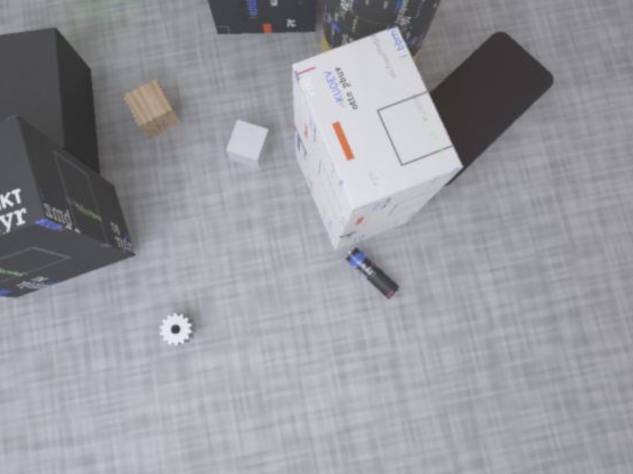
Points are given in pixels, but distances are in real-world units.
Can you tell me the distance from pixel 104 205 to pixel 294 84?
189mm

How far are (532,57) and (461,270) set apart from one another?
0.677 ft

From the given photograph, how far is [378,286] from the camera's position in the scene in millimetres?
435

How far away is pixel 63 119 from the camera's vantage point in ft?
1.29

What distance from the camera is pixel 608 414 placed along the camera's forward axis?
43.4 centimetres

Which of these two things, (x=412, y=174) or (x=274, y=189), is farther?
(x=274, y=189)

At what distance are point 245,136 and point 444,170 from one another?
0.668 ft

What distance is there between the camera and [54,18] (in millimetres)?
480

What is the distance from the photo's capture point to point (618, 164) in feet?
1.54

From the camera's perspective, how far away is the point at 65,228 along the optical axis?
31.4cm

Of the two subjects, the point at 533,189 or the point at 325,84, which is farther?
the point at 533,189

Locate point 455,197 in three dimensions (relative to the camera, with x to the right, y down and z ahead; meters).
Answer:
(0.122, -0.035, 0.461)

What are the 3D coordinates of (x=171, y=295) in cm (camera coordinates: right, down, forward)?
(-12.3, 5.0, 44.1)

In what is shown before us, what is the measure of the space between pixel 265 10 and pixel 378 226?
21.4 cm

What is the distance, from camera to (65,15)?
0.48m

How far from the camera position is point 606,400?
0.44 m

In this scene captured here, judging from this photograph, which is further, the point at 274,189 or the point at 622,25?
the point at 622,25
